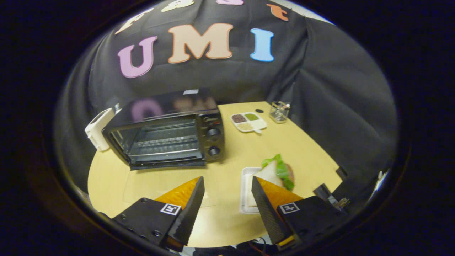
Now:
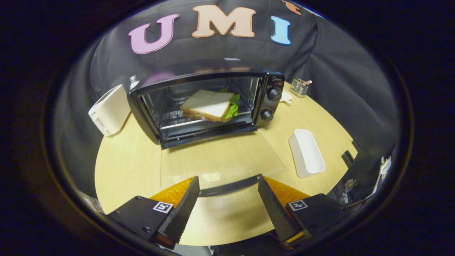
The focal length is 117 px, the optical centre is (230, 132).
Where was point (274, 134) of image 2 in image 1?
[227, 168]
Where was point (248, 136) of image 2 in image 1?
[201, 169]
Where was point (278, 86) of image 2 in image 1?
[216, 125]
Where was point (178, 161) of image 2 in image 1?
[141, 182]
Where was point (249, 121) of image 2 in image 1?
[199, 157]
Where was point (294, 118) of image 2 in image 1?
[260, 149]
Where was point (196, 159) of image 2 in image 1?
[152, 183]
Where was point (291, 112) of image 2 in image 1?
[261, 142]
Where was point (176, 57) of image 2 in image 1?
[159, 83]
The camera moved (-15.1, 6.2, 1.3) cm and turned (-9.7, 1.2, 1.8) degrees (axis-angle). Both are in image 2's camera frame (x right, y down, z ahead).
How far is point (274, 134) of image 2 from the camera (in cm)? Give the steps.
Same point in image 1: (227, 168)
Lens distortion: too large to triangulate
Depth: about 34.3 cm
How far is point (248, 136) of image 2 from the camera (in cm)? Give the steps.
Same point in image 1: (201, 169)
Lens distortion: too large to triangulate
Depth: about 33.5 cm
